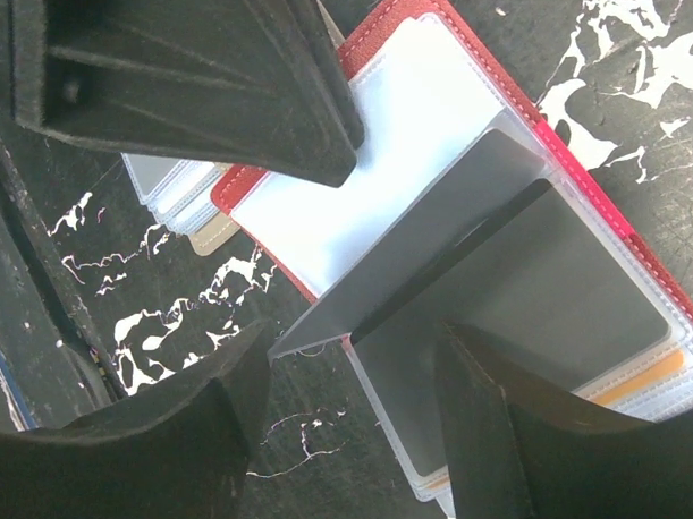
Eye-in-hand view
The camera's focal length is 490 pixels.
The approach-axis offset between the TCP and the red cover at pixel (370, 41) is 6.6 centimetres.
